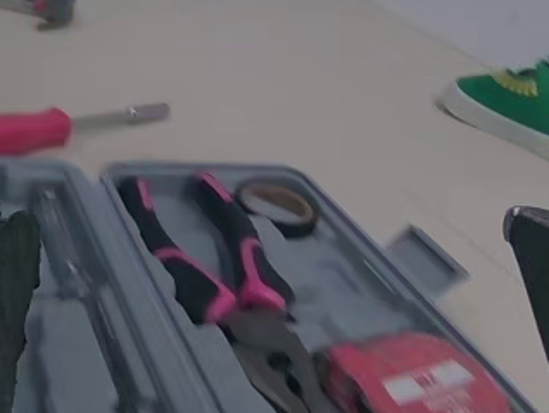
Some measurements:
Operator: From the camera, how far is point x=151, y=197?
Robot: 31.8 cm
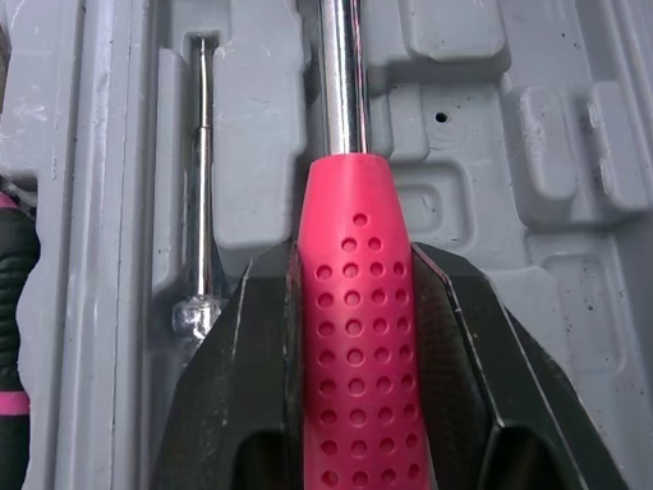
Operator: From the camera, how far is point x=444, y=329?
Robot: 7.2 cm
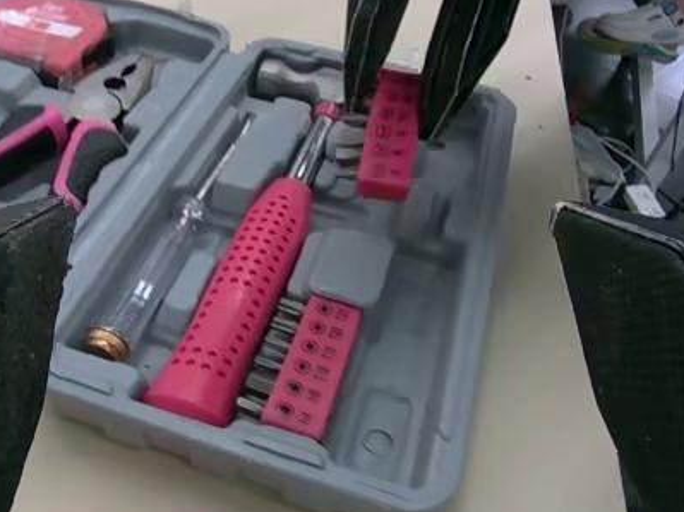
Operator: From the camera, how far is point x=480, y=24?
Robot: 21.4 cm
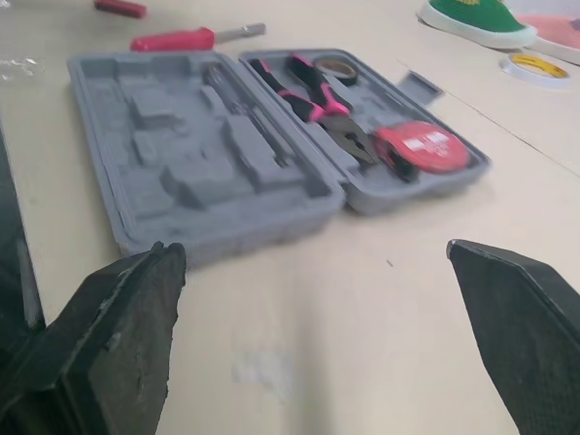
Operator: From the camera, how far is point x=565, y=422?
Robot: 6.0 cm
